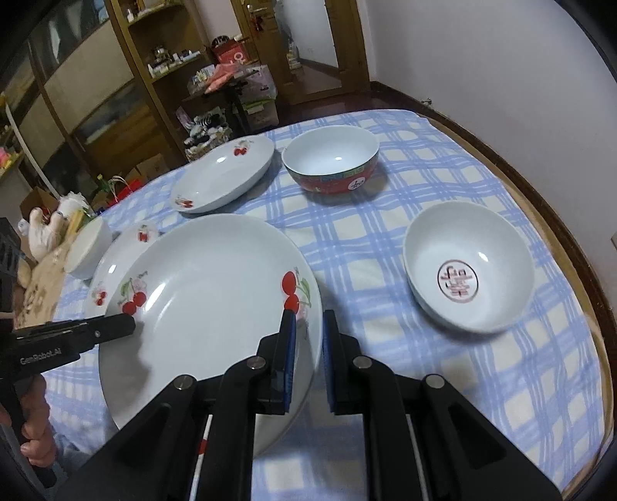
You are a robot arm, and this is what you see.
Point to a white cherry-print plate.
(x=208, y=308)
